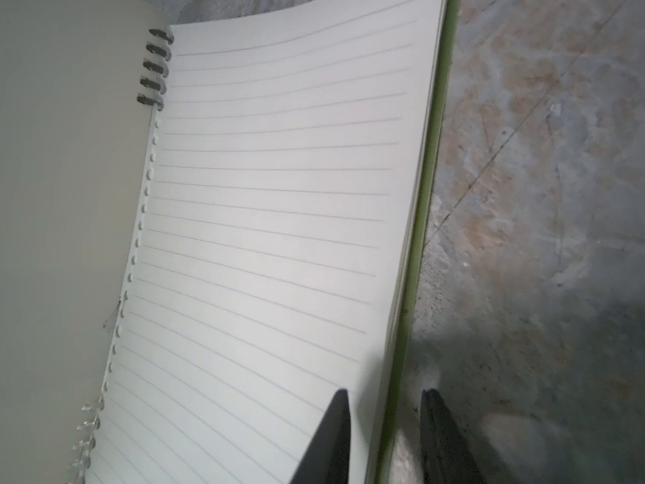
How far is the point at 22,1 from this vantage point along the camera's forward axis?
0.17 metres

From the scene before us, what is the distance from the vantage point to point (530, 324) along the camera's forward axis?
0.09m

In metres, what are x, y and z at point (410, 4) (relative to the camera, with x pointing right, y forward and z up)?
(0.036, 0.124, 0.091)

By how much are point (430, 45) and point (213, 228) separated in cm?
13.3

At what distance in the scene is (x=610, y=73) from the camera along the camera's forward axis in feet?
0.26

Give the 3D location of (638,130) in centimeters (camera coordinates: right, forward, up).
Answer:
(8.6, 7.3, 2.8)

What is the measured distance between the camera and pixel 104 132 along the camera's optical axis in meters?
0.20

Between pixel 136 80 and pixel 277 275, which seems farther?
pixel 136 80

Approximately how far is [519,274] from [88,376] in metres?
0.23

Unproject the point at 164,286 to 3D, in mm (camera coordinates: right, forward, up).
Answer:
(-86, 202, -22)

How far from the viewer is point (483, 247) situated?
0.10 metres

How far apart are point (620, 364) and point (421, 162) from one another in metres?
0.08

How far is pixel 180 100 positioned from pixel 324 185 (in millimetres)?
142

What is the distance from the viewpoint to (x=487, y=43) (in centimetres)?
10.3

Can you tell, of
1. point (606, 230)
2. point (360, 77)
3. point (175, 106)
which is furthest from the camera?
point (175, 106)

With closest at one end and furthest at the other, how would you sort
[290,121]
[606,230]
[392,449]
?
[606,230]
[392,449]
[290,121]

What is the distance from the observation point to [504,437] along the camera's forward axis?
8.6 centimetres

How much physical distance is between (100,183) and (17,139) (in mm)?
35

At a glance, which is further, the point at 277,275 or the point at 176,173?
the point at 176,173

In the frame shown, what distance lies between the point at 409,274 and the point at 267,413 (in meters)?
0.08

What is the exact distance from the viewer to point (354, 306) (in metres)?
0.12

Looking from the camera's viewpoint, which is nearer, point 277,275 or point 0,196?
point 277,275

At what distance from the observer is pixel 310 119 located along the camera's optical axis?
5.83 inches
